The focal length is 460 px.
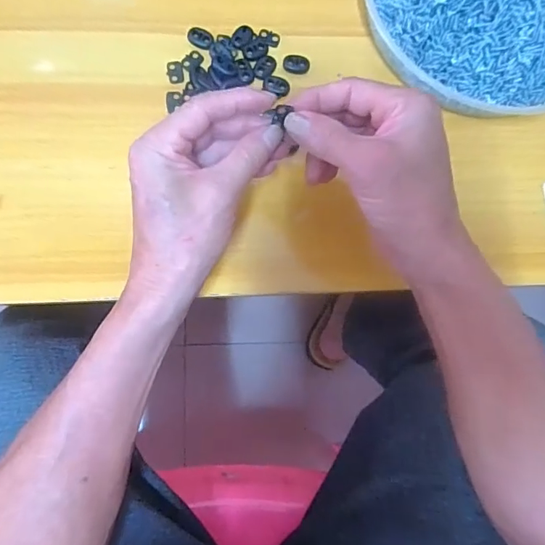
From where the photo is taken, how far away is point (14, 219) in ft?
1.076

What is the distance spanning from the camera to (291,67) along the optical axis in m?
0.378

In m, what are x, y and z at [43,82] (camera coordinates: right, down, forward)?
(-0.179, -0.149, 0.347)

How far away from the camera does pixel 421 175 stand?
0.264 metres

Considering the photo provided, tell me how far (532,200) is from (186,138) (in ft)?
0.989

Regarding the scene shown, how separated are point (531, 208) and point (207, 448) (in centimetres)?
64.2

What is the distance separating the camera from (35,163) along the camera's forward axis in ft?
1.094

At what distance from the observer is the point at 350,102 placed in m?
0.283

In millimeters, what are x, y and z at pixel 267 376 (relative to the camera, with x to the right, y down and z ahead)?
(-10, 190, 842)

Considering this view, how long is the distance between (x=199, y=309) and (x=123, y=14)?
0.533 m

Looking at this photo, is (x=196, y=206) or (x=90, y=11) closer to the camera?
(x=196, y=206)

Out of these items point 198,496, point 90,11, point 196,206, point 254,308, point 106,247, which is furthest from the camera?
point 254,308

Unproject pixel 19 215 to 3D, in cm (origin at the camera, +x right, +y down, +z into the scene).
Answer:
(-18.8, -4.2, 32.8)

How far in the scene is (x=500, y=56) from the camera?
14.89 inches

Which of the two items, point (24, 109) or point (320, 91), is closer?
point (320, 91)

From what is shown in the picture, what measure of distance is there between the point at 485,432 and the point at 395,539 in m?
0.149

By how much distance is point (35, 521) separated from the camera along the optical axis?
249mm

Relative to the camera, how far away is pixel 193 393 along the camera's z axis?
81.7 cm

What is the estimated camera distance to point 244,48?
1.223ft

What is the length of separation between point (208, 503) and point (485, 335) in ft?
1.163

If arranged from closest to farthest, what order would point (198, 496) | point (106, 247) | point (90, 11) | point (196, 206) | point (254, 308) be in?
point (196, 206) < point (106, 247) < point (90, 11) < point (198, 496) < point (254, 308)

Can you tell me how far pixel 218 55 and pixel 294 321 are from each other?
55.2cm

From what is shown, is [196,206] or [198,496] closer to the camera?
[196,206]
